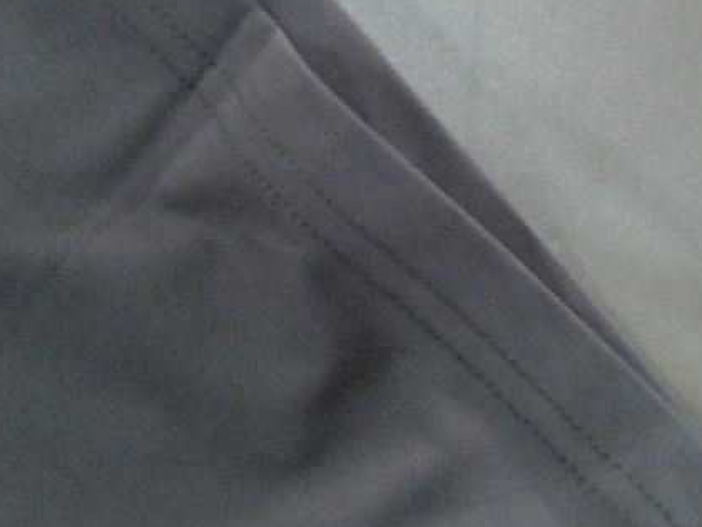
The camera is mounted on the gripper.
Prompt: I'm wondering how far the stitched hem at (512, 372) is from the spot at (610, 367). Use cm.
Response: 1.9 cm

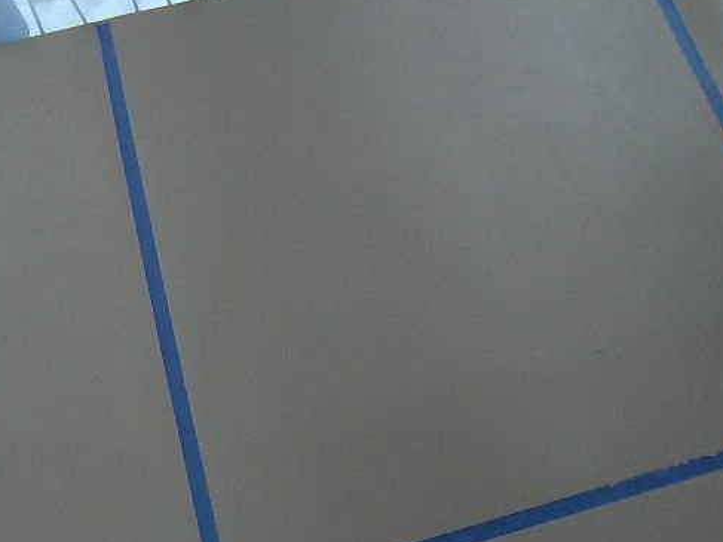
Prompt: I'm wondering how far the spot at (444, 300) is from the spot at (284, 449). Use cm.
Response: 13.6 cm

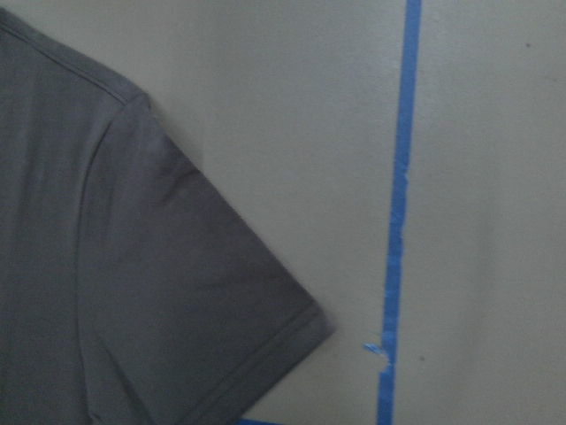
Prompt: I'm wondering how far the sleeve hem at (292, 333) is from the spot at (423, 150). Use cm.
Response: 14.7 cm

